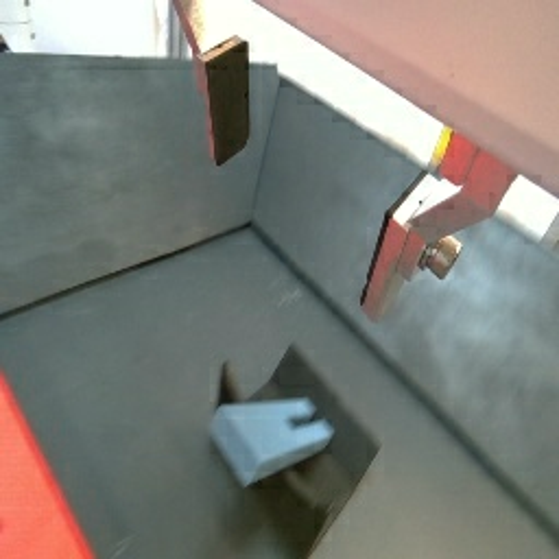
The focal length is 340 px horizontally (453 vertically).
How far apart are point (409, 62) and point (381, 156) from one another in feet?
1.575

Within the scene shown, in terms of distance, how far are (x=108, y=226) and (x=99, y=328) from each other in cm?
10.3

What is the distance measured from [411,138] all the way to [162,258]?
42.6 cm

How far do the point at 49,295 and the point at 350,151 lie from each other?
17.17 inches

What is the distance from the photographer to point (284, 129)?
592mm

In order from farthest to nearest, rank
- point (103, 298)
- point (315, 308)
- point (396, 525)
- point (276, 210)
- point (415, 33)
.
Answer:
point (276, 210) → point (315, 308) → point (103, 298) → point (396, 525) → point (415, 33)

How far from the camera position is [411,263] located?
0.104 m

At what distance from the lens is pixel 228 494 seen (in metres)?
0.301

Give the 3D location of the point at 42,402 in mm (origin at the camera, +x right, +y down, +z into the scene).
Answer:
(-213, 84, 314)

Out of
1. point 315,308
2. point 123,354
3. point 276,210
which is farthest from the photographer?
point 276,210

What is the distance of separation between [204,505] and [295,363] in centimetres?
13.9

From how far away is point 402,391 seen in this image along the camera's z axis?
1.392ft

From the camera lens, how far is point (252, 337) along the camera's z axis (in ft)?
1.393

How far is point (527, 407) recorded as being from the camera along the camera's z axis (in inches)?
14.80

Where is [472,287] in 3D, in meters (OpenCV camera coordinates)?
(0.251, 0.005, 0.426)

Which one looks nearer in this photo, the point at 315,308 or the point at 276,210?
the point at 315,308

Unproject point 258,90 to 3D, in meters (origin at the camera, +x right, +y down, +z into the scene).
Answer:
(-0.025, -0.251, 0.596)

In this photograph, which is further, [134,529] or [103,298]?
[103,298]

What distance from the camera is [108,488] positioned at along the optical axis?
0.925 feet

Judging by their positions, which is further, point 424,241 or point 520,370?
point 520,370

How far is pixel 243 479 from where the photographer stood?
21.2 cm

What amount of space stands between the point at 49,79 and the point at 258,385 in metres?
0.361

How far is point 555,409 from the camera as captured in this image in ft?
1.205
